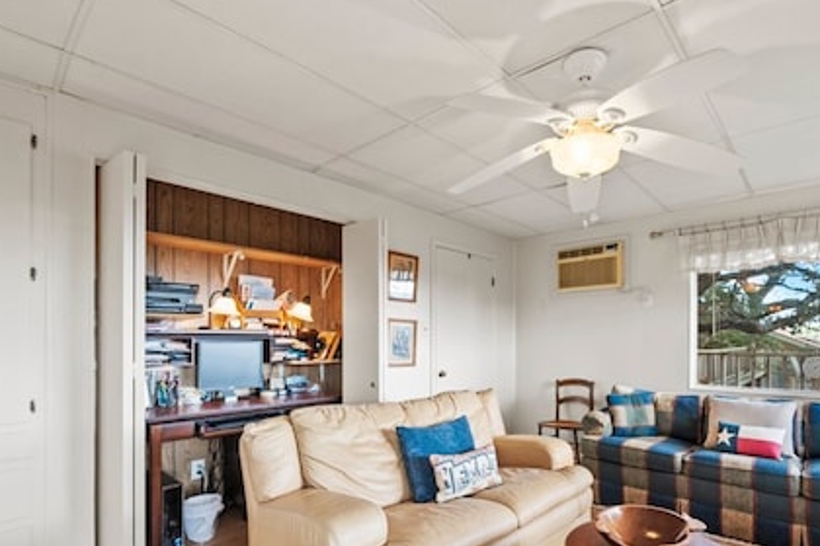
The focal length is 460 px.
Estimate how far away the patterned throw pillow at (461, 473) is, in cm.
233.2
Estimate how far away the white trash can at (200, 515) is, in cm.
303.7
